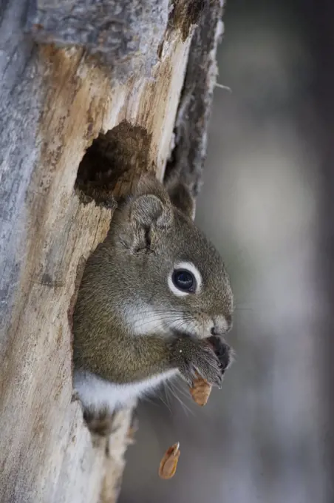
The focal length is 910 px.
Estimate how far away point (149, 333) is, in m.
0.28
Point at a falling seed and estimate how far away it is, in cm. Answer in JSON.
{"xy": [169, 461], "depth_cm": 29.4}
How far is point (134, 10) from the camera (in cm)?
22.8
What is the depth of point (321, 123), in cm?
35.6
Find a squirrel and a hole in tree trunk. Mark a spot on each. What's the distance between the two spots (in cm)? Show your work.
Squirrel: at (150, 302), depth ≈ 27.9 cm
Hole in tree trunk: at (112, 163), depth ≈ 28.4 cm
Gap across the image ≈ 4.5 cm
Depth gap = 28.4 - 27.9 = 0.5 cm
Straight-line distance = √(gap across the image² + depth gap²) = √(4.5² + 0.5²) = 4.5 cm
